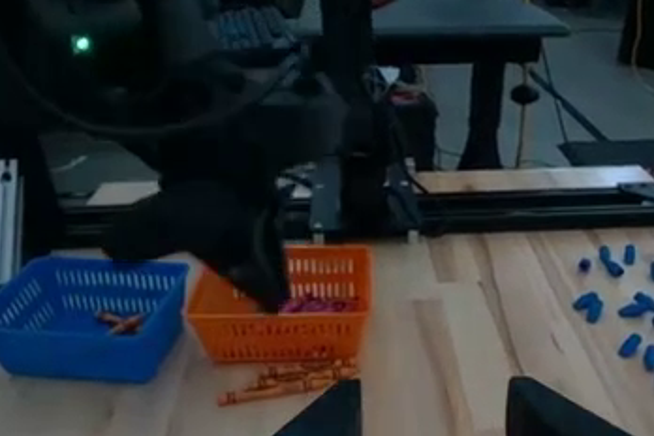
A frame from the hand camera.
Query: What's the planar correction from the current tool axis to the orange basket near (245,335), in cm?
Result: Left 11.5cm, then down 14.8cm.
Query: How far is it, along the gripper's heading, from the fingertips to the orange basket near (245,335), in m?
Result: 0.362m.
